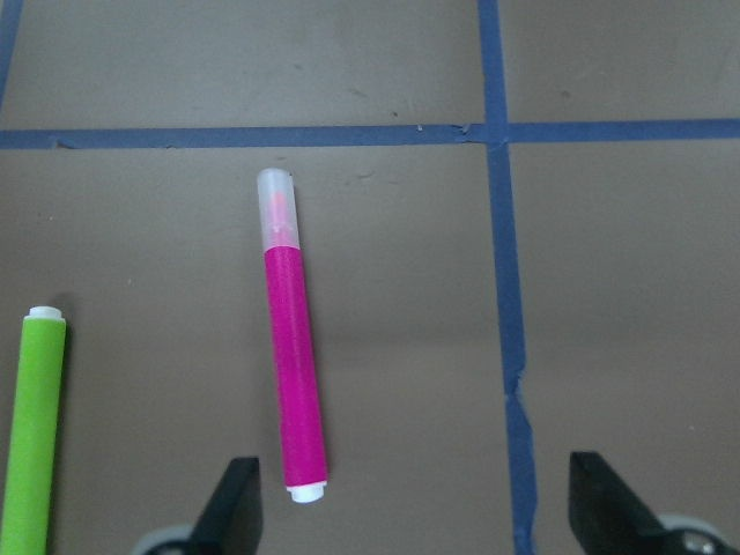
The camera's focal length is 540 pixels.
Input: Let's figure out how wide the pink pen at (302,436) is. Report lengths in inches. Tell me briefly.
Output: Around 0.6 in across.
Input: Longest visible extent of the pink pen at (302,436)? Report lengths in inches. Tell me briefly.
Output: My estimate is 5.3 in.
